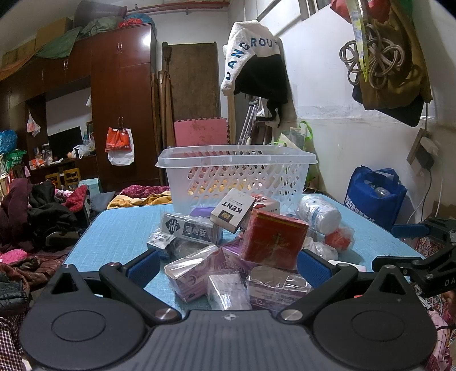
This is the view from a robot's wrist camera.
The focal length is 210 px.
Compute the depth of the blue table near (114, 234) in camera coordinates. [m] 0.349 m
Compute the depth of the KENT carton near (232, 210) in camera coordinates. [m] 0.268 m
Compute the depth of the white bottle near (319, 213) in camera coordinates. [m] 0.276 m
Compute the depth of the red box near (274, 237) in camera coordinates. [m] 0.195 m
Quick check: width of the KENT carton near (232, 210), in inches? 1.6 in
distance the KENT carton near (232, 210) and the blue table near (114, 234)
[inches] 9.2 in
